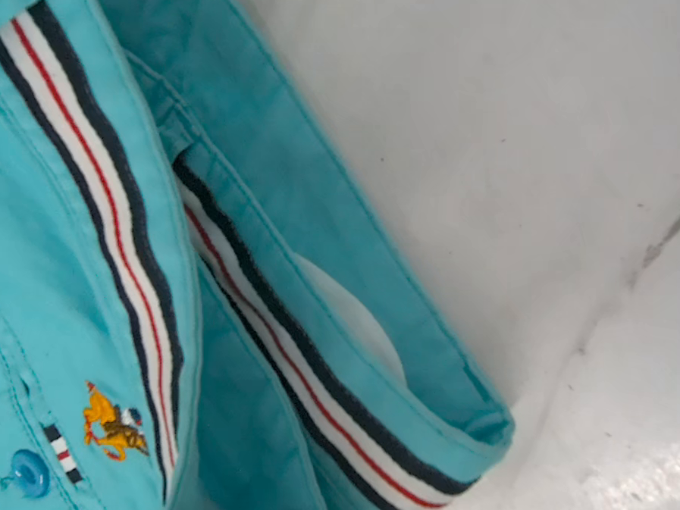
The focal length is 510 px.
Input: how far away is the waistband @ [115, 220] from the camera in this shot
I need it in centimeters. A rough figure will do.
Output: 12 cm.
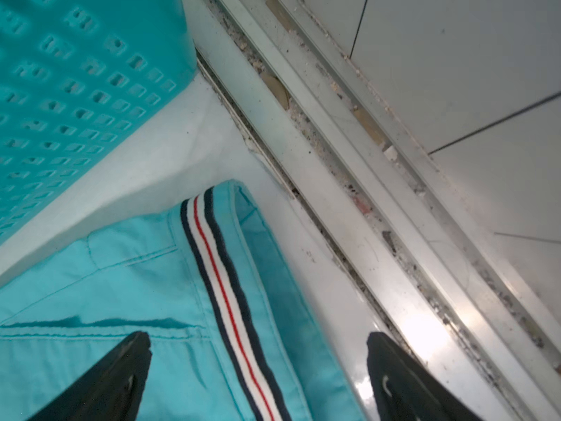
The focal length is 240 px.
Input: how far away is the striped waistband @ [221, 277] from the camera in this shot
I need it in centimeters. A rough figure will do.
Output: 11 cm.
